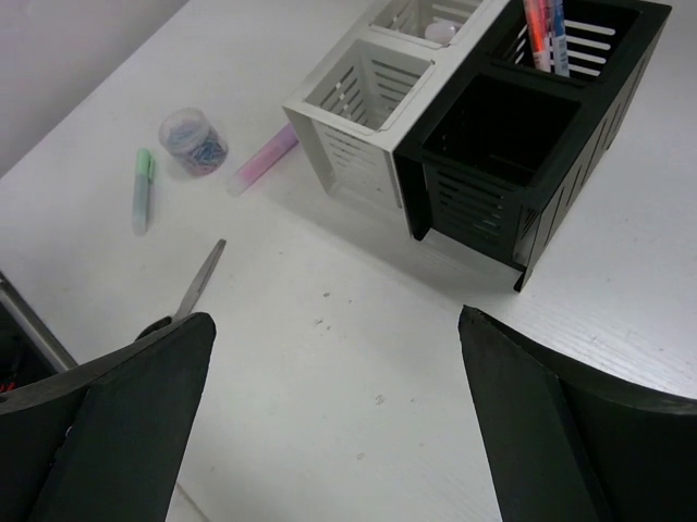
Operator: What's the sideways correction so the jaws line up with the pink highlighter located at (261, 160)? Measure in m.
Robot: My estimate is 0.092 m left.
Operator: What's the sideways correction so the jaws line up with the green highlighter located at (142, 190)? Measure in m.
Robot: My estimate is 0.242 m left.
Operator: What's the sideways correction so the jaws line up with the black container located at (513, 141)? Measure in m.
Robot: My estimate is 0.136 m right.
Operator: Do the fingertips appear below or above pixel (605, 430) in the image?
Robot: In the image, the fingertips are above pixel (605, 430).
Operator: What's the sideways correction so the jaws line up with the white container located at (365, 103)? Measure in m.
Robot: My estimate is 0.021 m right.
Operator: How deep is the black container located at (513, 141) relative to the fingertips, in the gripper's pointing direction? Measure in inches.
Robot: Close to 8.3 in.
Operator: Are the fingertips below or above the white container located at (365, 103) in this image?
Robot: In the image, the fingertips are below the white container located at (365, 103).
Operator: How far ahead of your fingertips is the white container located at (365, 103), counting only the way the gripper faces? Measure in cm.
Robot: Approximately 29.5 cm.
